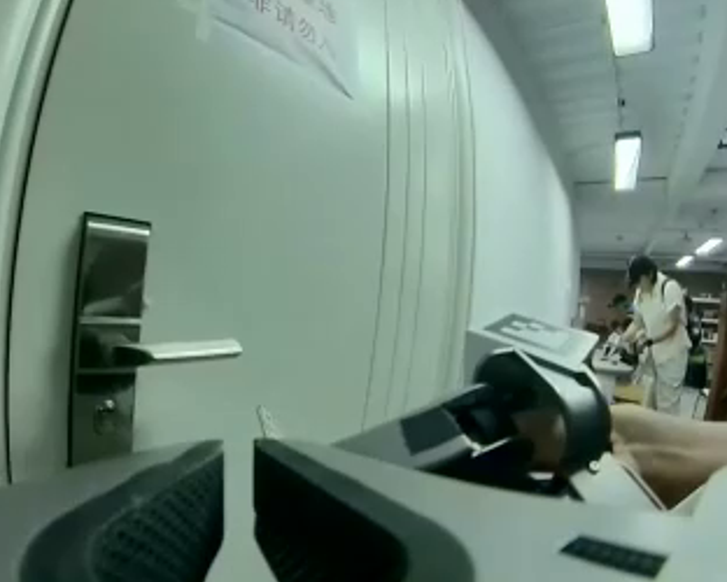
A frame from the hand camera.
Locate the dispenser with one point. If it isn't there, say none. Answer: none
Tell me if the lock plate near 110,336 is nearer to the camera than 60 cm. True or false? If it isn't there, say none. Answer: true
